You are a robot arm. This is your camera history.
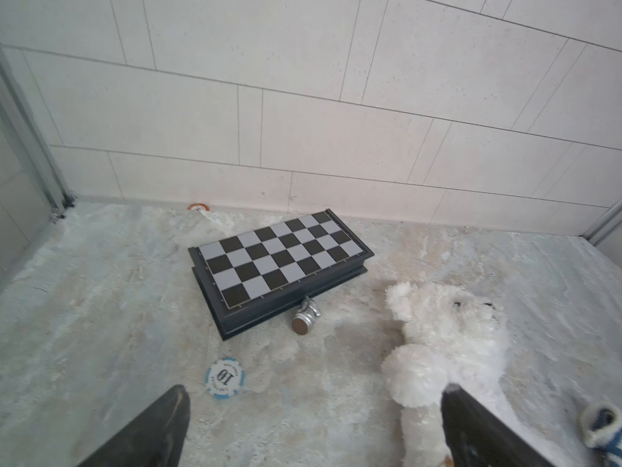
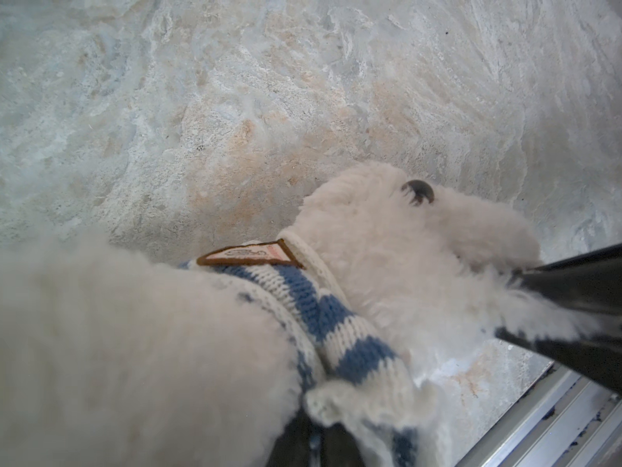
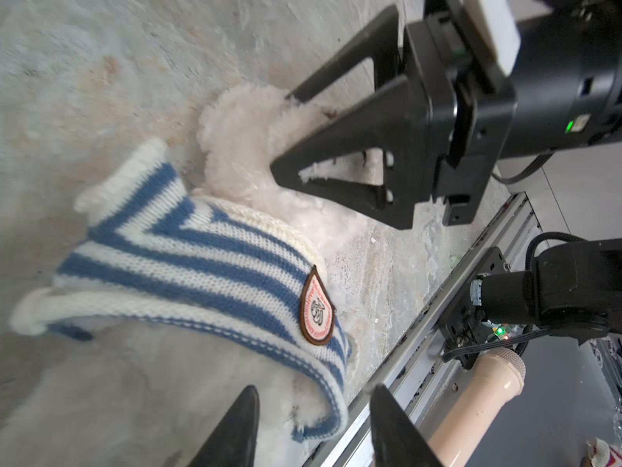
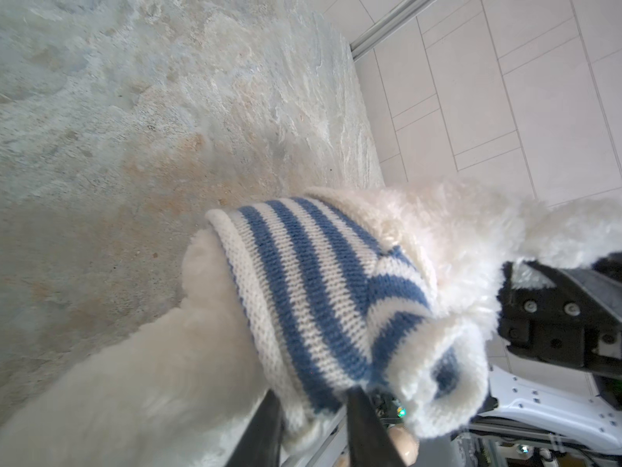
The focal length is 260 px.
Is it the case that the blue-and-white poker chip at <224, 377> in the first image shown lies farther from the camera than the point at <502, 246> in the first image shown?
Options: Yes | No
No
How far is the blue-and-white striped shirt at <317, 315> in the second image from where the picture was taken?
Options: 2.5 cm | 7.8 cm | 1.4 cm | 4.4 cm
7.8 cm
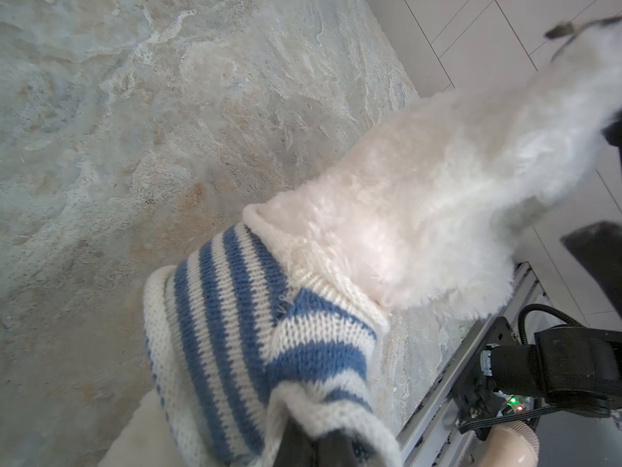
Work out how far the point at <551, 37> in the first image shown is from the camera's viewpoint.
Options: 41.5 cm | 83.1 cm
41.5 cm
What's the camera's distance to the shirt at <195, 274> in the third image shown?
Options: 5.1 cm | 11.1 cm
11.1 cm
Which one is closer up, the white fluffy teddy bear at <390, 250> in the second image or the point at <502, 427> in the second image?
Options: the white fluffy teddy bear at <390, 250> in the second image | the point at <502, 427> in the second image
the white fluffy teddy bear at <390, 250> in the second image
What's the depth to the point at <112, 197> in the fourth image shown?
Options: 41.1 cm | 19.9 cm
19.9 cm
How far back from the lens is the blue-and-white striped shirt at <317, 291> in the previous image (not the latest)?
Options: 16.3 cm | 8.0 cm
8.0 cm
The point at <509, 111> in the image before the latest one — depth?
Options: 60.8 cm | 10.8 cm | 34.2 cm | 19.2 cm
60.8 cm
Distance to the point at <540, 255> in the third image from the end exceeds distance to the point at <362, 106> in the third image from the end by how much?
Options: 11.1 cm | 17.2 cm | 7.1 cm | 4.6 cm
17.2 cm
